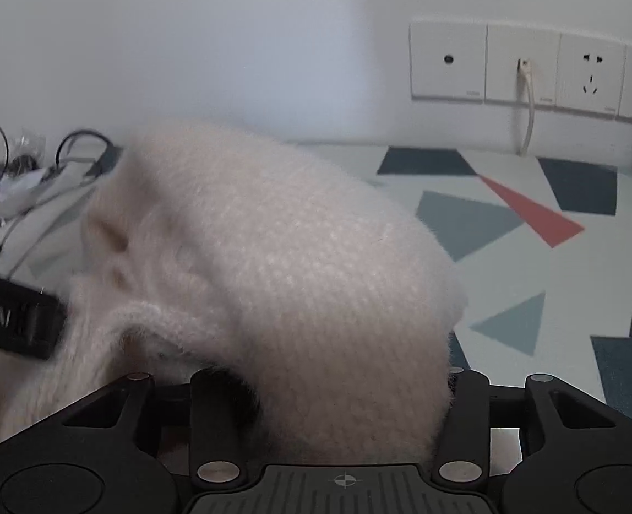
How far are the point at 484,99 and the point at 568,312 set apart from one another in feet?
0.950

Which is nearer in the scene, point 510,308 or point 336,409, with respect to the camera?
point 336,409

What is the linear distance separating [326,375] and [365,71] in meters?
0.466

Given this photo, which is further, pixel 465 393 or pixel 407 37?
pixel 407 37

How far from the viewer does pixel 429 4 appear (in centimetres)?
38.8

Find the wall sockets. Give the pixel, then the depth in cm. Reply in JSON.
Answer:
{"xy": [524, 62], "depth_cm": 38.7}

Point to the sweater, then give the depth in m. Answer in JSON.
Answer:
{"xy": [293, 266], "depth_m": 0.073}

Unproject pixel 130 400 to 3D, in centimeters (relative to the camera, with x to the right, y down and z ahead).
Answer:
(-3.8, 2.9, 7.4)

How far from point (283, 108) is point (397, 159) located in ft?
0.549

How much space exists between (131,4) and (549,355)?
0.653 metres

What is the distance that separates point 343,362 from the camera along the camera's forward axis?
6.7cm

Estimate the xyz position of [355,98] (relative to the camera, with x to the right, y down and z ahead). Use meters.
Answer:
(0.048, -0.196, 0.482)

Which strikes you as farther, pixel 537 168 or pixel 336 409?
pixel 537 168

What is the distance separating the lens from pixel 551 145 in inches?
17.17

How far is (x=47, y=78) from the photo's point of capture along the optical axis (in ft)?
1.923

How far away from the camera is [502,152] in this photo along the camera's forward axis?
0.458 metres

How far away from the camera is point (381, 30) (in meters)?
0.424

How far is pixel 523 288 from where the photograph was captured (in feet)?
0.920

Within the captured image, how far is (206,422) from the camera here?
0.069m
